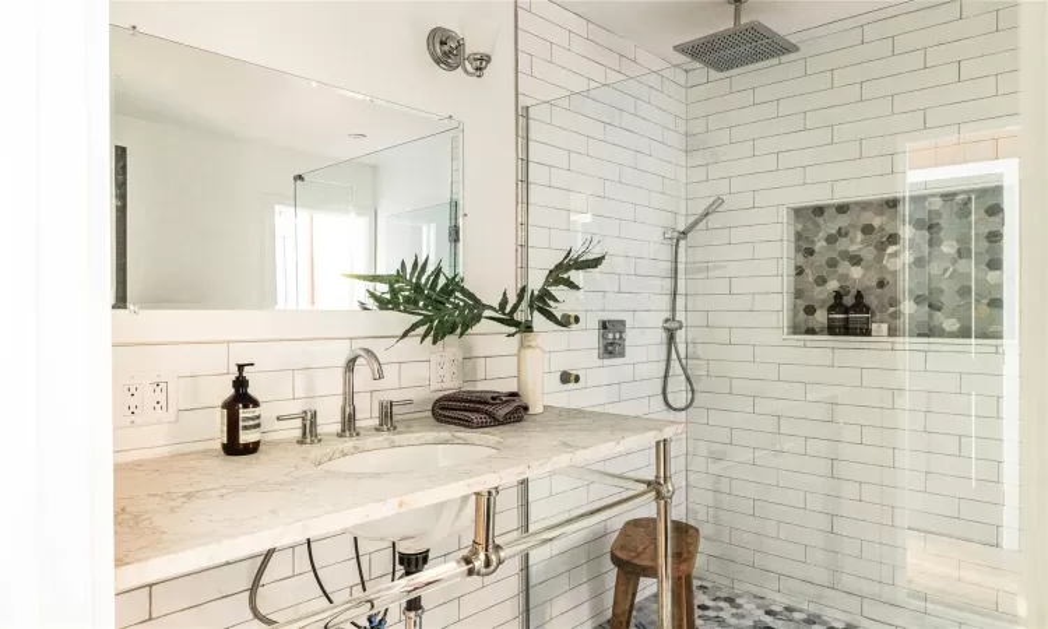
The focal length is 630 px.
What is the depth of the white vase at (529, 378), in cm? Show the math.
Opposite edges: (530, 332), (531, 414)
Physical size ≈ 24.0 cm
Size in pixels = √((531 - 530)² + (414 - 332)²) = 82 px
Depth = focal length × physical size / size in pixels = 630 × 24.0 / 82 = 184.4 cm
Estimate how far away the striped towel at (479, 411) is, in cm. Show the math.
Opposite edges: (431, 409), (527, 409)
Physical size ≈ 25.8 cm
Size in pixels = 527 - 431 = 96 px
Depth = focal length × physical size / size in pixels = 630 × 25.8 / 96 = 169.3 cm
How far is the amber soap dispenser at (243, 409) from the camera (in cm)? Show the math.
Opposite edges: (241, 363), (240, 455)
Physical size ≈ 19.4 cm
Size in pixels = √((241 - 240)² + (455 - 363)²) = 92 px
Depth = focal length × physical size / size in pixels = 630 × 19.4 / 92 = 132.8 cm
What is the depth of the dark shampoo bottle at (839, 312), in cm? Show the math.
Opposite edges: (838, 289), (837, 335)
Physical size ≈ 15.0 cm
Size in pixels = √((838 - 837)² + (335 - 289)²) = 46 px
Depth = focal length × physical size / size in pixels = 630 × 15.0 / 46 = 205.4 cm
